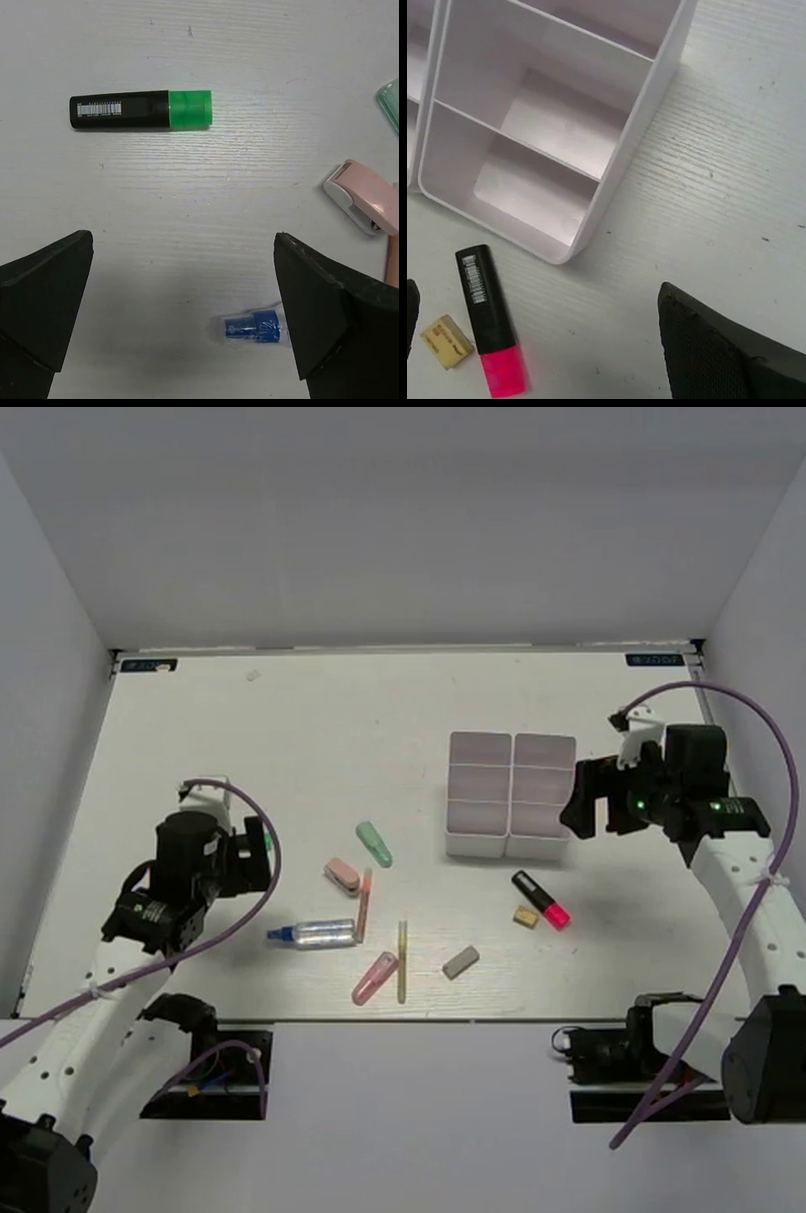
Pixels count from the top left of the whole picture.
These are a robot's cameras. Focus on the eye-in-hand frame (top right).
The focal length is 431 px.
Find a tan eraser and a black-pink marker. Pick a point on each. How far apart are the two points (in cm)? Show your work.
Tan eraser: pixel (445, 341), depth ≈ 30.5 cm
Black-pink marker: pixel (490, 323), depth ≈ 29.0 cm
Difference in the image plane ≈ 3.8 cm
Depth difference = 30.5 - 29.0 = 1.5 cm
Distance = sqrt(difference in the image plane^2 + depth difference^2) = sqrt(3.8^2 + 1.5^2) = 4.1 cm
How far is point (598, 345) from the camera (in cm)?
29.0
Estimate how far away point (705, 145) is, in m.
0.27
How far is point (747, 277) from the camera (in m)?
0.27
